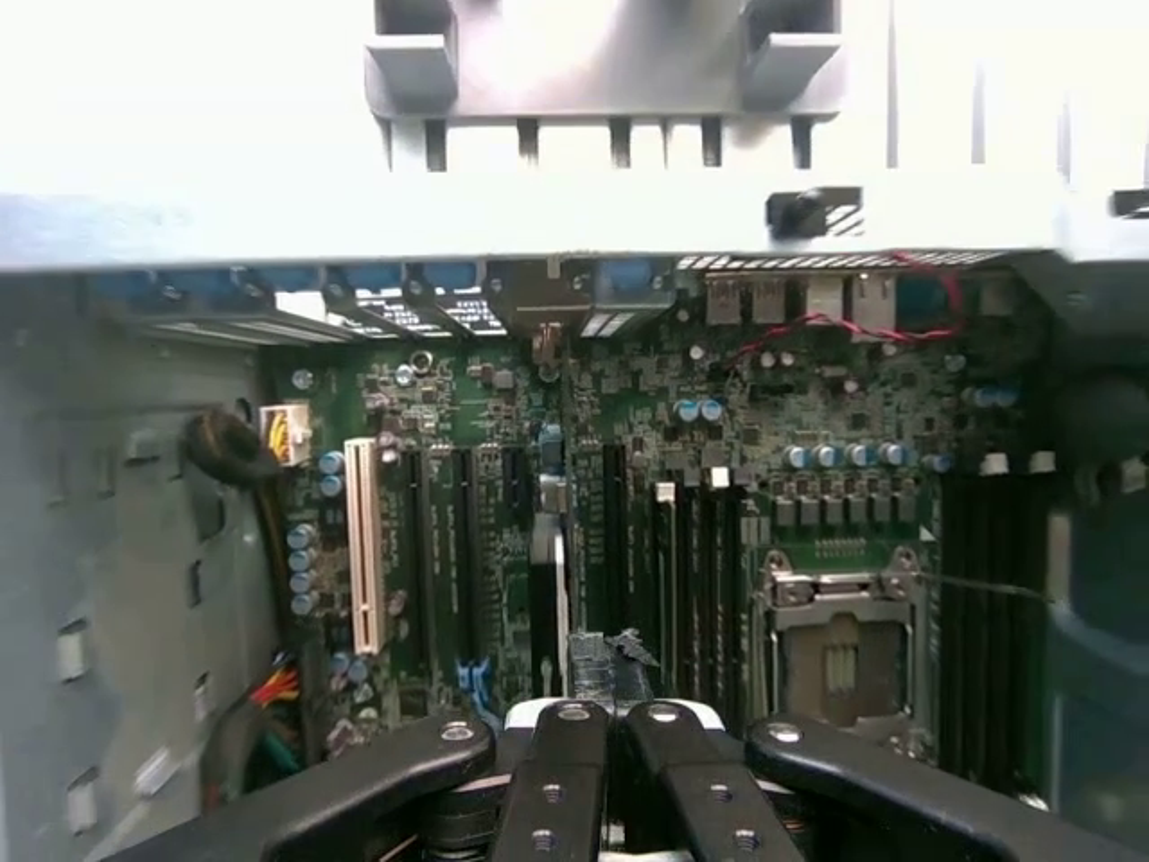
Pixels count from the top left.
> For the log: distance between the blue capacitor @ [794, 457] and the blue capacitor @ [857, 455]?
2.6 centimetres
